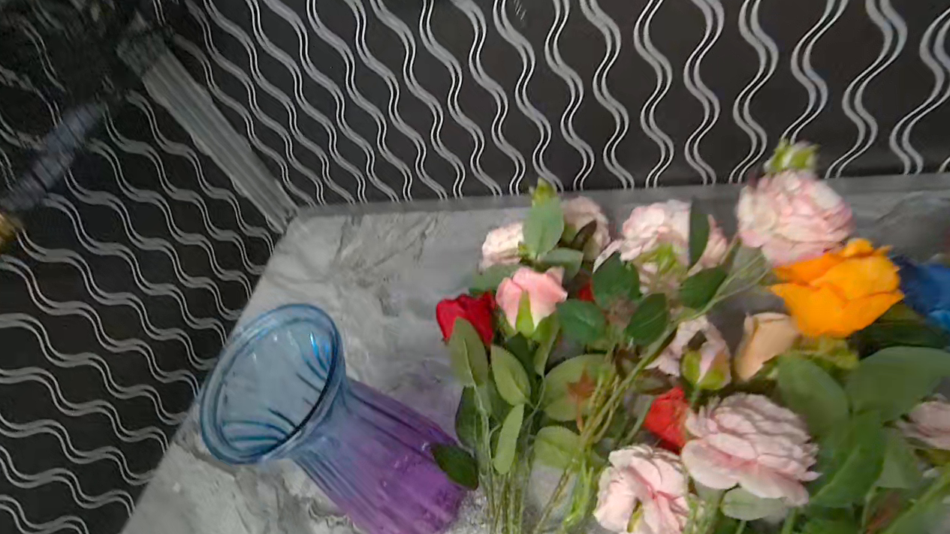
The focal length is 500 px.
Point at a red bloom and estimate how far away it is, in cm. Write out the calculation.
Pixel: (469, 306)
Edge pixels: (435, 316), (494, 318)
Apparent span = √((494 − 435)² + (318 − 316)²) = 59 px
Real span ≈ 5.2 cm
Depth = focal length × real span / apparent span = 500 × 5.2 / 59 = 44.1 cm
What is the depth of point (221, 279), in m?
0.762
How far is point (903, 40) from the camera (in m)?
0.383
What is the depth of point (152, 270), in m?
0.669
